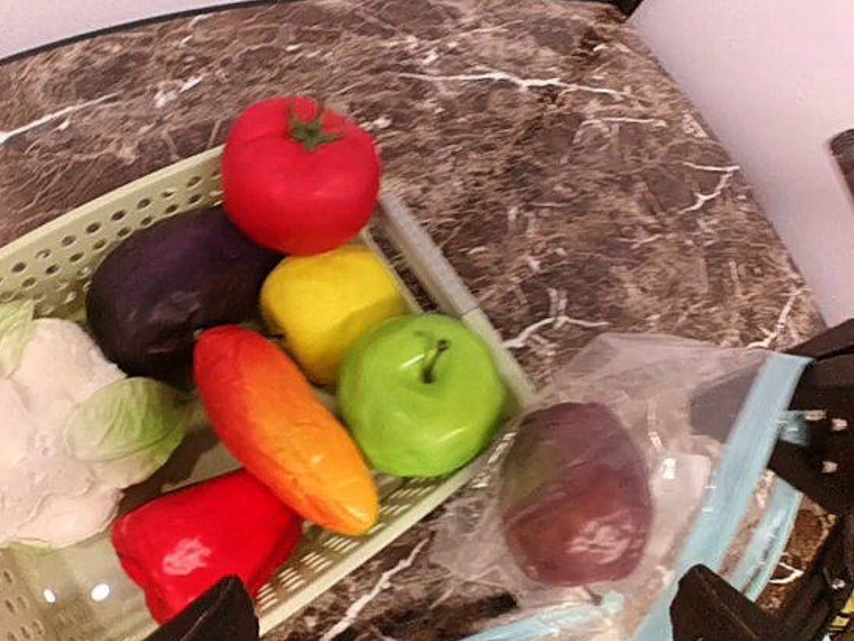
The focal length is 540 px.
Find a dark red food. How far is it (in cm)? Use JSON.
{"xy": [577, 509], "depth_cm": 19.2}
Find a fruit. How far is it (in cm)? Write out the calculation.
Location: (421, 392)
Edge pixels: (381, 324), (462, 463)
Size in pixels = √((462 - 381)² + (463 - 324)²) = 161 px
Physical size ≈ 7.0 cm
Depth = focal length × physical size / size in pixels = 540 × 7.0 / 161 = 23.5 cm
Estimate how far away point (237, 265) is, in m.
0.25
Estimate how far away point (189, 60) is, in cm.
36.1
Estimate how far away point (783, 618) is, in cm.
37.3
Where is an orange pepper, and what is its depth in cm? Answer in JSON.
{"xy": [268, 415], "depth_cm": 20.7}
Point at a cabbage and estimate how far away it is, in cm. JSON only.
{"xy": [67, 431], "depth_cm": 18.4}
